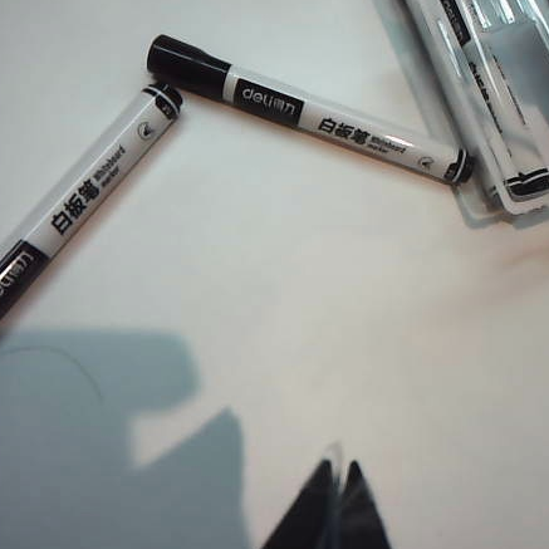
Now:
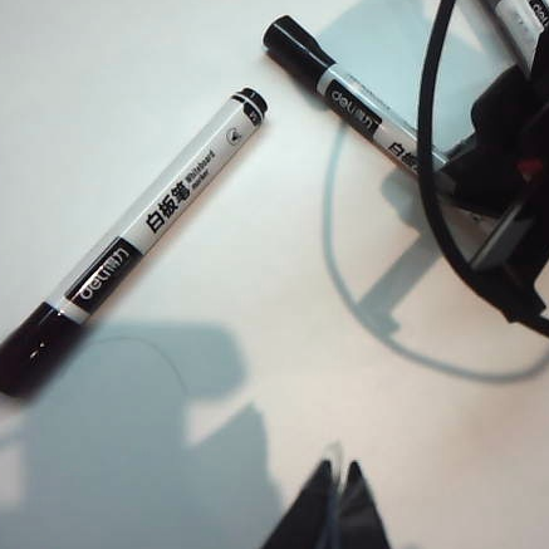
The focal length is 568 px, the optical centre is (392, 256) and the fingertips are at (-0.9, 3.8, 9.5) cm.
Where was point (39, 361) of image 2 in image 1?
out of view
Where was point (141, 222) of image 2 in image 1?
[46, 224]
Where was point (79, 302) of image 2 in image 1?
out of view
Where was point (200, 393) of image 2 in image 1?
[144, 407]
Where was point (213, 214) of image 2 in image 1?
[127, 214]
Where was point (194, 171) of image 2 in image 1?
[102, 168]
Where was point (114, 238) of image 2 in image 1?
[17, 241]
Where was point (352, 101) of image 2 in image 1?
[267, 93]
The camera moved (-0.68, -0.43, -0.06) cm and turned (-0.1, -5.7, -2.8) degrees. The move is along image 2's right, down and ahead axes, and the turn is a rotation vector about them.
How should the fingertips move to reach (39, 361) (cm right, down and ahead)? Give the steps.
Match in image 1: out of view, so can't triangulate
Estimated depth ≈ 19.7 cm
Right of the camera = (x - centre x) × depth / focal length = (39 - 392) × 19.7 / 568 = -12.2 cm
Down from the camera = (y - centre y) × depth / focal length = (361 - 256) × 19.7 / 568 = 3.6 cm
From the fingertips = (right, down, depth) - fingertips = (-12.2, 3.6, 19.7) - (-0.9, 3.8, 9.5) = (-11.3, -0.2, 10.2) cm
Between the fingers? no
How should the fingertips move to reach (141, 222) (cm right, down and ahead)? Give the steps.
Match in image 1: (46, 224)
Lens distortion: small, but there's too little parallax to triangulate reliably
Estimated depth ≈ 21.3 cm
Right of the camera = (x - centre x) × depth / focal length = (141 - 392) × 21.3 / 568 = -9.4 cm
Down from the camera = (y - centre y) × depth / focal length = (222 - 256) × 21.3 / 568 = -1.3 cm
From the fingertips = (right, down, depth) - fingertips = (-9.4, -1.3, 21.3) - (-0.9, 3.8, 9.5) = (-8.5, -5.1, 11.8) cm
Between the fingers? no
